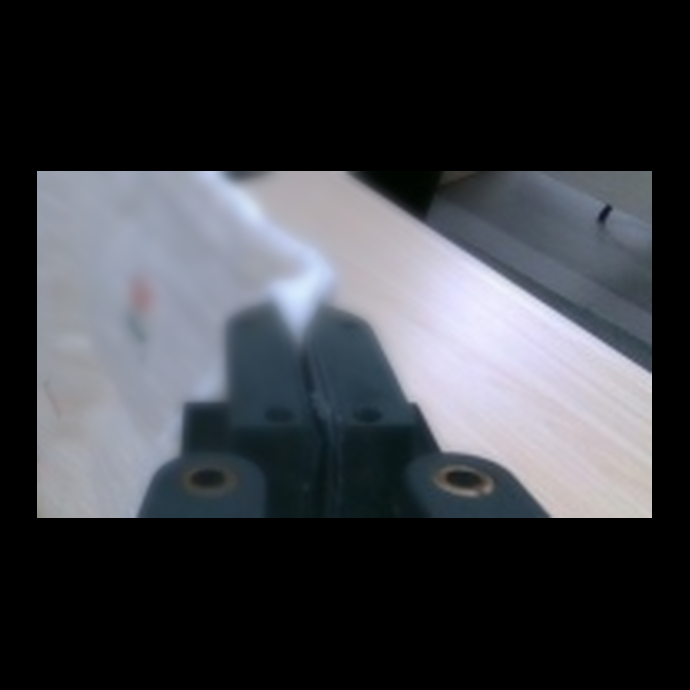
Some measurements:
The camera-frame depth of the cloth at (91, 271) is 196 millimeters.
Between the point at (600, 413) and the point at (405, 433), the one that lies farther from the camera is the point at (600, 413).
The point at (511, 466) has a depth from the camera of 485 millimeters.
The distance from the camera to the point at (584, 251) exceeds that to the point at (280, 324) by 1831 millimeters.
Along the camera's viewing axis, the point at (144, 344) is 187 millimeters out.
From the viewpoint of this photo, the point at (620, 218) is 2090 millimeters away.
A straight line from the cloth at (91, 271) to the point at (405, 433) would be 143 millimeters long.
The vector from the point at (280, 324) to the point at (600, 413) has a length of 470 millimeters.
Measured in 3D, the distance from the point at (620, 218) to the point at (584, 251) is 234 millimeters.
